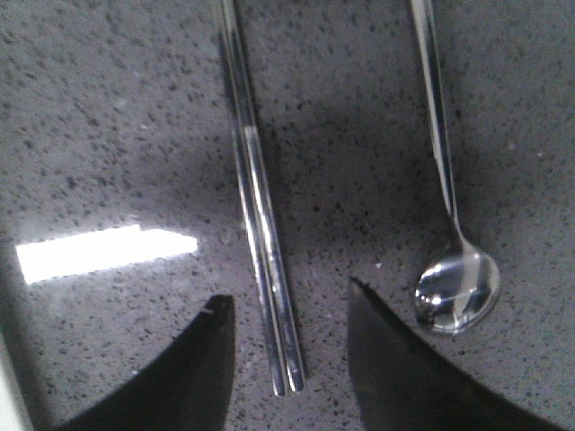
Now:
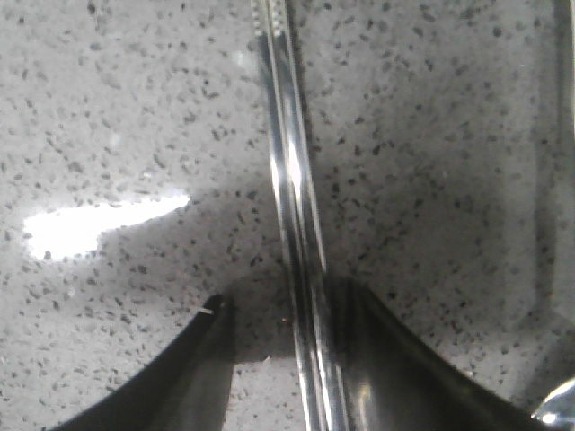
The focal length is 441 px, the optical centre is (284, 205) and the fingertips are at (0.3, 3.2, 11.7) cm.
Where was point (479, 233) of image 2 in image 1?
[372, 162]
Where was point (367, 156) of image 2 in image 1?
[294, 111]
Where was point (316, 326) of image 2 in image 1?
[263, 224]
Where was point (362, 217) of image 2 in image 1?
[293, 153]
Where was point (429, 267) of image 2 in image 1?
[340, 187]
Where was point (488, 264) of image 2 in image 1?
[381, 184]
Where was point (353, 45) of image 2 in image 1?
[280, 38]
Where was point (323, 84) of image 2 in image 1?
[262, 63]
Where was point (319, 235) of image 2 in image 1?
[263, 166]
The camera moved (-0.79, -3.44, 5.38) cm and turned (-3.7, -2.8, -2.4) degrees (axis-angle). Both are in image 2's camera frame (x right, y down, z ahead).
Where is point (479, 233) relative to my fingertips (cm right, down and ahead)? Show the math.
Match in image 1: (372, 162)
Lens distortion: small
Without the rotation = (372, 162) rotated by (3.7, 2.8, 2.4) degrees = (398, 137)
Shift in y = 137 - 233 = -96 px
Pixels from centre = 137 - 205 = -68 px
Depth = (focal length × move down - pixels from centre × move ahead) / shift = (441 × (-3.44) - (-68) × 5.38) / (-96) = (-1517.04 - (-365.84)) / (-96) = -1151.2 / (-96) = 12.0 cm
Right of the camera = (x - centre x) × depth / focal length = (479 - 284) × 12.0 / 441 = 5.3 cm
Down from the camera = (y - centre y) × depth / focal length = (233 - 205) × 12.0 / 441 = 0.8 cm
From the fingertips = (right, down, depth) - fingertips = (5.3, 0.8, 12.0) - (0.3, 3.2, 11.7) = (5.0, -2.4, 0.3) cm
Would the fingertips close on that exact spot? no
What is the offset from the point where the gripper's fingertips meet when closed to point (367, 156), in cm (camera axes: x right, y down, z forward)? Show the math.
Match in image 1: (294, 111)
Lens distortion: small
Without the rotation = (294, 111) rotated by (3.7, 2.8, 2.4) degrees = (321, 81)
Shift in y = 81 - 156 = -75 px
Pixels from centre = 81 - 205 = -124 px
Depth = (focal length × move down - pixels from centre × move ahead) / shift = (441 × (-3.44) - (-124) × 5.38) / (-75) = (-1517.04 - (-667.12)) / (-75) = -849.92 / (-75) = 11.3 cm
Right of the camera = (x - centre x) × depth / focal length = (367 - 284) × 11.3 / 441 = 2.1 cm
Down from the camera = (y - centre y) × depth / focal length = (156 - 205) × 11.3 / 441 = -1.3 cm
From the fingertips = (right, down, depth) - fingertips = (2.1, -1.3, 11.3) - (0.3, 3.2, 11.7) = (1.8, -4.5, -0.4) cm
Would the fingertips close on that exact spot? no
